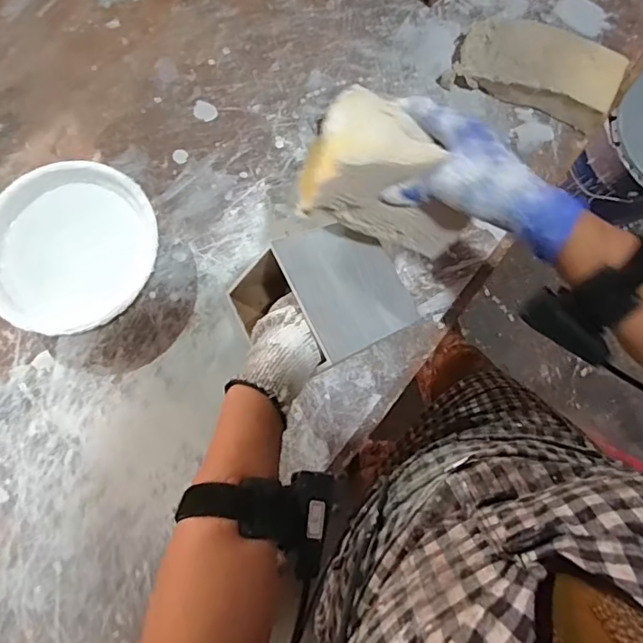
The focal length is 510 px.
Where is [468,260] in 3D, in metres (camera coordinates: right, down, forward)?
(0.164, -0.071, 0.551)

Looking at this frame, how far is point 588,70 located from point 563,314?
322 mm

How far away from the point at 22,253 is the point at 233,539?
371 mm

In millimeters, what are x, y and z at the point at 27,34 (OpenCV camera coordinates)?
(-353, -350, 607)

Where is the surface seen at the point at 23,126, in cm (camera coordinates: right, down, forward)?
(-34.7, -23.4, 60.2)

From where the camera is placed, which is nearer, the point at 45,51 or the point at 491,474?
the point at 491,474

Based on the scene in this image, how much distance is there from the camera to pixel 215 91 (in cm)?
58.8

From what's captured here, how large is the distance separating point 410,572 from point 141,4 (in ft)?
2.189

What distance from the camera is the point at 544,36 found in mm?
519

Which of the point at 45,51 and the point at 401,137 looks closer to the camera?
the point at 401,137

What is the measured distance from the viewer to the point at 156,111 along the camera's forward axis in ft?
1.941

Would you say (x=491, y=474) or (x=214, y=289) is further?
(x=214, y=289)

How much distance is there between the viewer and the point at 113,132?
1.945 feet

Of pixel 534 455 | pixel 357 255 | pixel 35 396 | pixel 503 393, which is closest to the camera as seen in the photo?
pixel 534 455

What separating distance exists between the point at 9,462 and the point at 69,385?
92mm

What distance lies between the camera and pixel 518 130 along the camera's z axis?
0.557m

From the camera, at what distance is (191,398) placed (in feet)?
1.823

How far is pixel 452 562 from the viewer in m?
0.256

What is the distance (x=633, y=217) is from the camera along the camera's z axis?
1222 millimetres

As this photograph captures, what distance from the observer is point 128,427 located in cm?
55.9

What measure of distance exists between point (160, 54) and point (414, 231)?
412 mm

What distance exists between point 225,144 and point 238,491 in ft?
1.292

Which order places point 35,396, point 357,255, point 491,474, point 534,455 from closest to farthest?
point 491,474 < point 534,455 < point 357,255 < point 35,396
